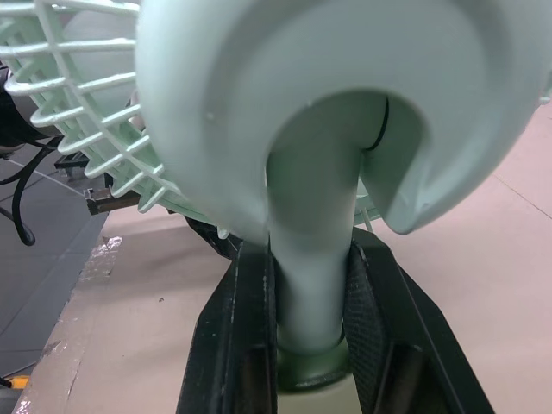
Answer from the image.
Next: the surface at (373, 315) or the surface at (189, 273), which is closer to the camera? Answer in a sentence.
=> Measured from the camera, the closer of the surface at (373, 315) and the surface at (189, 273) is the surface at (373, 315).
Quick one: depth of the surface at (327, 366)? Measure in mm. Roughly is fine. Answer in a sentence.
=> The surface at (327, 366) has a depth from the camera of 85 millimeters.
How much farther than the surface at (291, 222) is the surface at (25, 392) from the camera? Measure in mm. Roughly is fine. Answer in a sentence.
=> The offset in depth of the surface at (25, 392) relative to the surface at (291, 222) is 130 millimeters.
